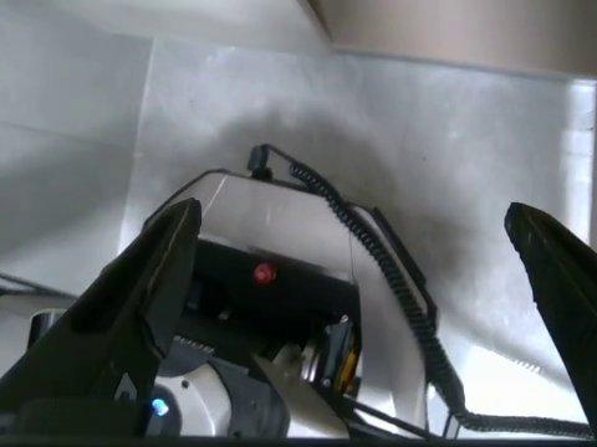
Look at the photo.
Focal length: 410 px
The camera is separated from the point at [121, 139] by 86.0 centimeters.
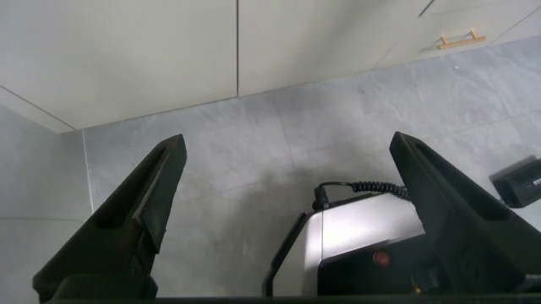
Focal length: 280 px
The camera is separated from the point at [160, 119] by 78.5 centimeters.
